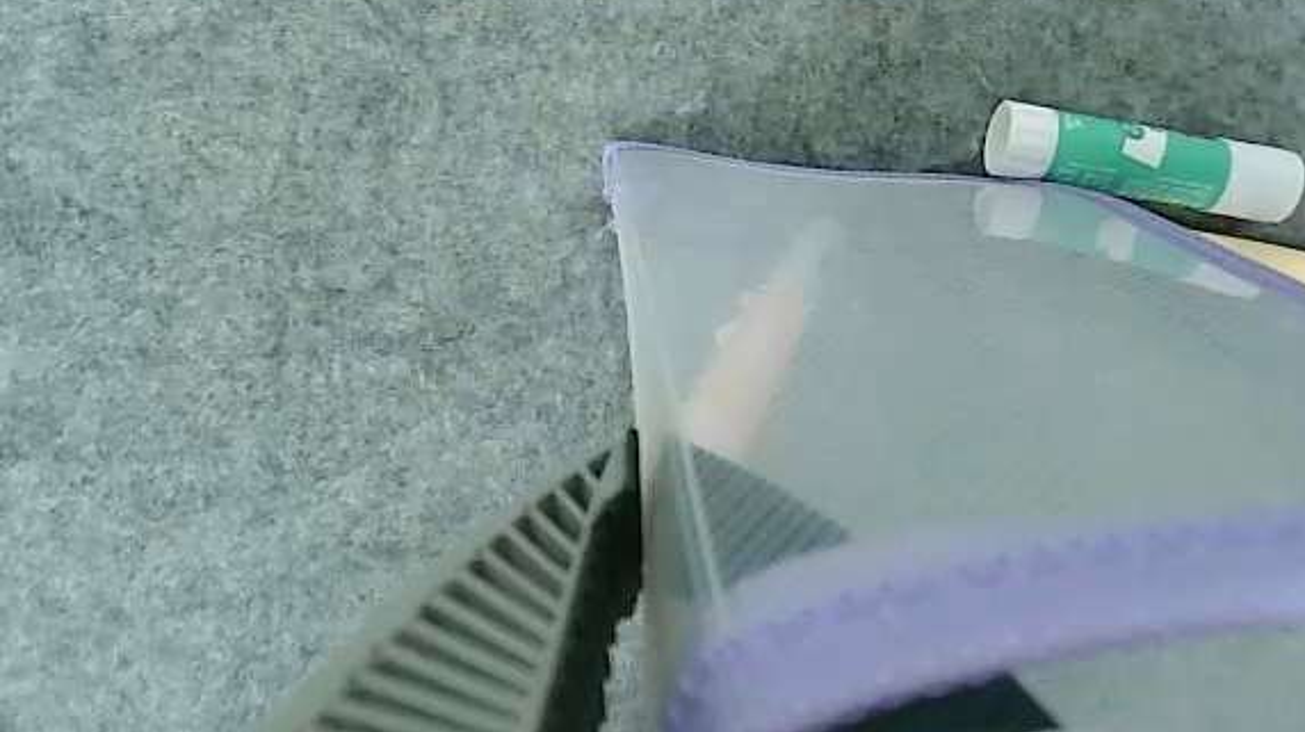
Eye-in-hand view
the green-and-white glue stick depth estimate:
27 cm
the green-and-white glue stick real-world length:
8 cm
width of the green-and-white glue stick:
2 cm
